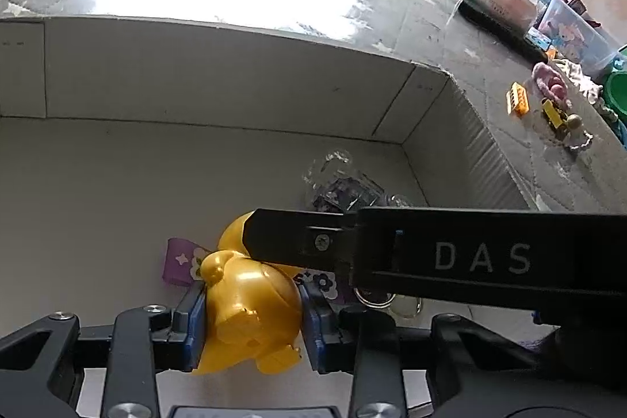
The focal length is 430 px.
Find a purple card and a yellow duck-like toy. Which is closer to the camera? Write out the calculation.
Purple card: at (179, 261), depth ≈ 18.1 cm
Yellow duck-like toy: at (247, 313), depth ≈ 11.8 cm
Comparison: 11.8 < 18.1
Answer: yellow duck-like toy
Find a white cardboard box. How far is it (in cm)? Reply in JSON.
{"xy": [195, 72], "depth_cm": 22.4}
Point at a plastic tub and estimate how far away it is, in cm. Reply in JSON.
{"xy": [569, 31], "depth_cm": 145.6}
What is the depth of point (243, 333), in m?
0.118
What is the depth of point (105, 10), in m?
0.319
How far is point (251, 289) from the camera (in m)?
0.125
